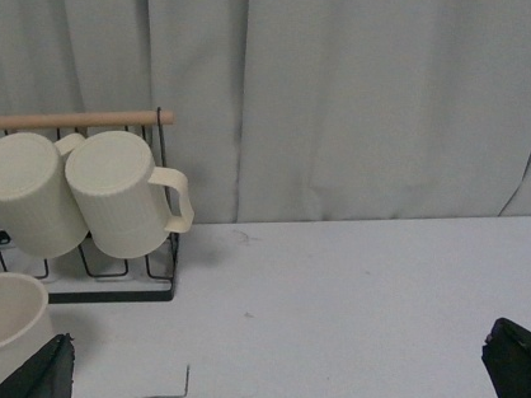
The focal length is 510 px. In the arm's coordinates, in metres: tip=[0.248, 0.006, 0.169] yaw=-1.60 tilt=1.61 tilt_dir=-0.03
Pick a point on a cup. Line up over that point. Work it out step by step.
Cup: at (117, 182)
Spot straight below the gripper: below the picture
Offset right in the picture ≈ -0.093 m
Offset up in the picture ≈ 0.303 m
Picture right, in the arm's axes = (cos(yaw), sin(yaw)) = (cos(-1.60), sin(-1.60)) = (-0.029, -1.000)
Picture up, in the arm's axes = (-sin(yaw), cos(yaw)) = (1.000, -0.029)
Move = offset right · picture right + offset up · picture up = -0.093 · (-0.029, -1.000) + 0.303 · (1.000, -0.029) = (0.306, 0.084) m
Target = tip + move = (0.248, 0.006) + (0.306, 0.084) = (0.554, 0.090) m
Distance to move = √(0.306² + 0.084²) = 0.317 m
Lined up to begin with (within 0.02 m)? 0.317 ≥ 0.02, so no
